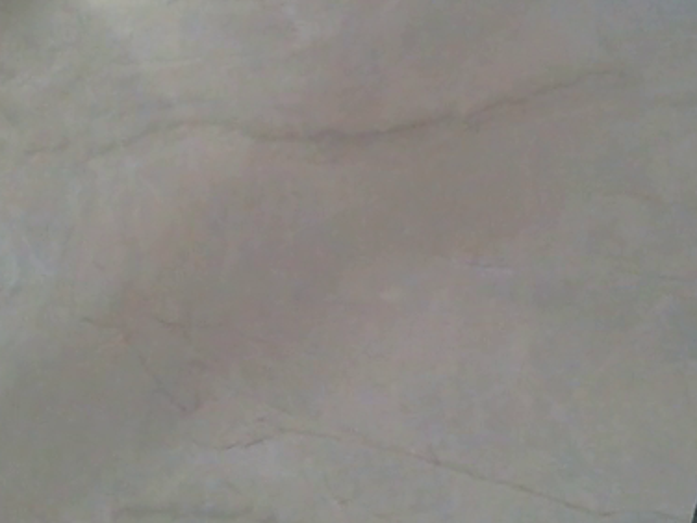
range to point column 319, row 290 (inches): 12.6
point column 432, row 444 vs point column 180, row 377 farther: point column 180, row 377
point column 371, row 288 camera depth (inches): 12.3
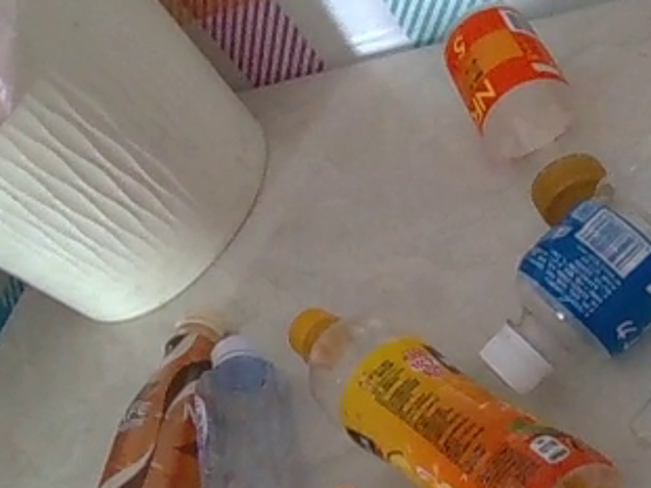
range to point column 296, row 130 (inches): 26.5
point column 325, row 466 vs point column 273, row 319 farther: point column 273, row 319
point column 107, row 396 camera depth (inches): 24.3
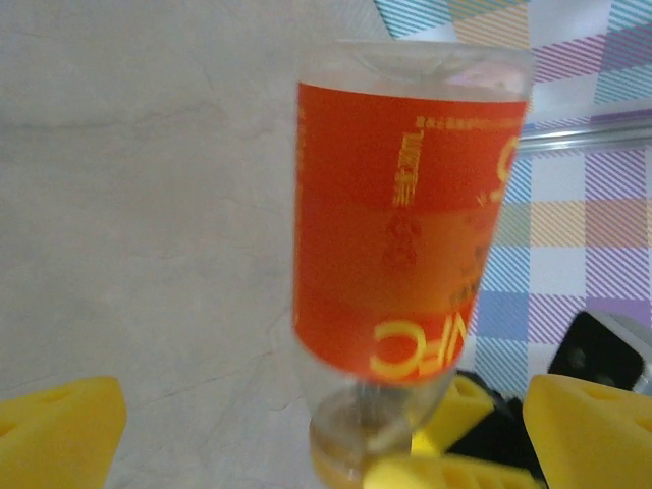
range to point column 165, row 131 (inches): 8.9
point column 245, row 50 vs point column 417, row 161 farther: point column 245, row 50
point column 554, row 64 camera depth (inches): 22.7
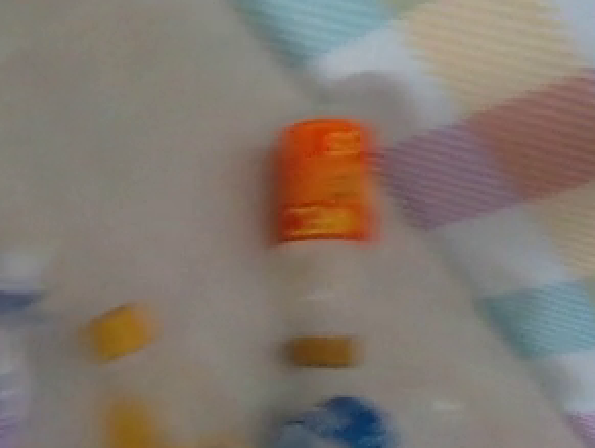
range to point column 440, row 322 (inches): 25.5
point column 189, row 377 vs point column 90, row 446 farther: point column 189, row 377
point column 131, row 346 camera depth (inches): 14.2
